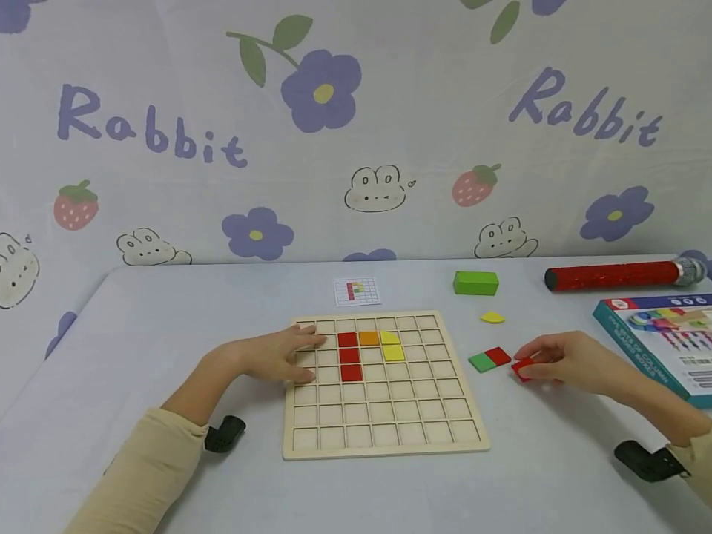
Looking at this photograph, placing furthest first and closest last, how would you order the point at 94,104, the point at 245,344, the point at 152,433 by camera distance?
the point at 94,104 > the point at 245,344 > the point at 152,433

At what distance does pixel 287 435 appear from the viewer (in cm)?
42.4

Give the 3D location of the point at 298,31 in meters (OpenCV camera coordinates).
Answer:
(-0.069, -0.309, 0.454)

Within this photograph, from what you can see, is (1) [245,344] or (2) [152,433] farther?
(1) [245,344]

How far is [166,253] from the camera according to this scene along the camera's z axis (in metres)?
0.68

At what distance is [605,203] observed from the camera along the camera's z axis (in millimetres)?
692

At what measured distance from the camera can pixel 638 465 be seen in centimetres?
38.7

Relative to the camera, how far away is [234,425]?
0.41 meters

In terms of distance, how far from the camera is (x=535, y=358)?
48.9 cm

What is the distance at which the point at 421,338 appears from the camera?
540 mm

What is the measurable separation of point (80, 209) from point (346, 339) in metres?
0.46

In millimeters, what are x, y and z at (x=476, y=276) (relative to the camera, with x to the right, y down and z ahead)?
(187, 16, 617)

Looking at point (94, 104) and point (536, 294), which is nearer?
point (94, 104)

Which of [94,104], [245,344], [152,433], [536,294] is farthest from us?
[536,294]

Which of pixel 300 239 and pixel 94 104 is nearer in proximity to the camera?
pixel 94 104

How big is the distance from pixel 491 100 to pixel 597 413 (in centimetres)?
45.3

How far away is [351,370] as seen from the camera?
494mm

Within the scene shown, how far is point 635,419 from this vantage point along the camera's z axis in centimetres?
45.1

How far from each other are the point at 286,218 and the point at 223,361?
12.24 inches

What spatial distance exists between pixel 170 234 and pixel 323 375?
1.271 ft

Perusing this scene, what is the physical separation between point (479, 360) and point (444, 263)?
0.23 meters

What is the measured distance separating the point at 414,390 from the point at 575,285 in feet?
1.12

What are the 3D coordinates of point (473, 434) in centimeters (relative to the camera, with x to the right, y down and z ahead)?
(12.7, 20.3, 43.2)
